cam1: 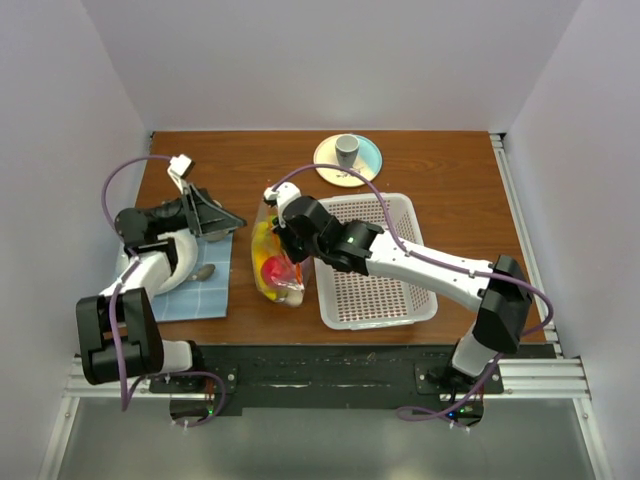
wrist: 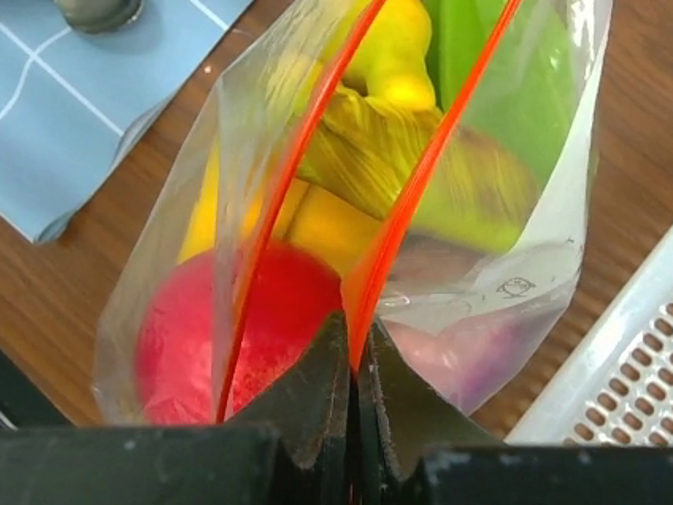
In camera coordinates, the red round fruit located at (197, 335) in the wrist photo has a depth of 18 centimeters.
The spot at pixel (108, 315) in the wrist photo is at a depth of 35 centimeters.
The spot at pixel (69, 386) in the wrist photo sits 35 centimeters from the camera.
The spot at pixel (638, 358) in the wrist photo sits 31 centimeters from the camera.
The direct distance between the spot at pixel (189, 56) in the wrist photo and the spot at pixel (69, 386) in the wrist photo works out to 19 centimeters.
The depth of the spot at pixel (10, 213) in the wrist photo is 34 centimeters.
